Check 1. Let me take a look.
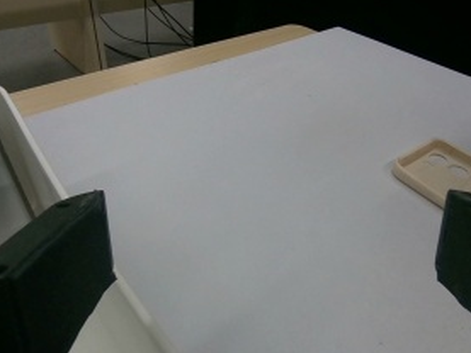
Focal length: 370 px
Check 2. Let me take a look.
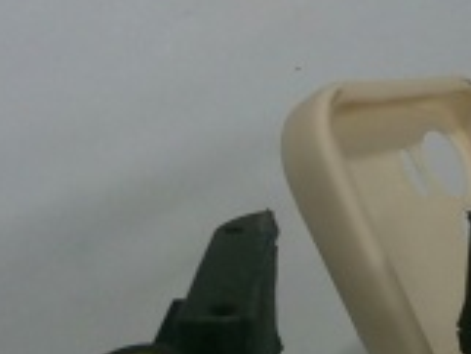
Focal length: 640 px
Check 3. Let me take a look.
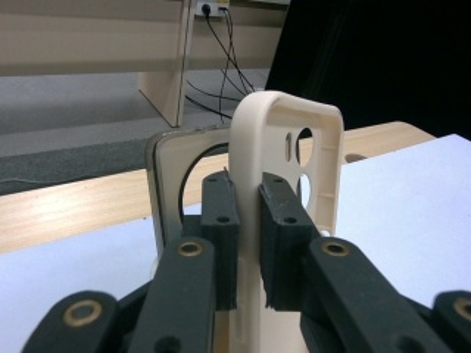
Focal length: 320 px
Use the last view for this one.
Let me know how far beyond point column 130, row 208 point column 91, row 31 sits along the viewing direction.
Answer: about 97.0 cm
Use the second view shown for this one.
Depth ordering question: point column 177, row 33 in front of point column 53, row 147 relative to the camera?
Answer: no
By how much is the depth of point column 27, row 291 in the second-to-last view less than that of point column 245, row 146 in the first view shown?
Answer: 14.1 cm
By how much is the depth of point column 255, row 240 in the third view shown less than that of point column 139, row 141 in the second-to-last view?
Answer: 16.7 cm
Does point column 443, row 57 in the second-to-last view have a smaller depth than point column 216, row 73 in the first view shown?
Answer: yes
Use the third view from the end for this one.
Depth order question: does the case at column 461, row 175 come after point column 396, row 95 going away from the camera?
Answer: no
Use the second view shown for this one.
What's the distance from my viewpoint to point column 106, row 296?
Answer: about 22.3 cm
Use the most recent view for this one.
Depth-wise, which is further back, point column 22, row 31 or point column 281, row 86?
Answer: point column 281, row 86
